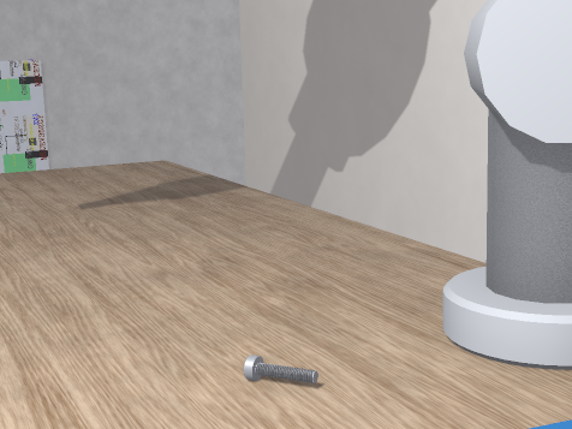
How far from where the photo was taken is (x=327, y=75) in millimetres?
1413

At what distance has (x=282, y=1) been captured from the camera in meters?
1.53

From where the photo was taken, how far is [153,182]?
1.40 metres

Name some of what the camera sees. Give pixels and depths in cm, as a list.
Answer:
- bolt [276,371]: 52.7 cm

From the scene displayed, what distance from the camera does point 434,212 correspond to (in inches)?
46.35

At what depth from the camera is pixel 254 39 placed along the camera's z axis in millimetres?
1665
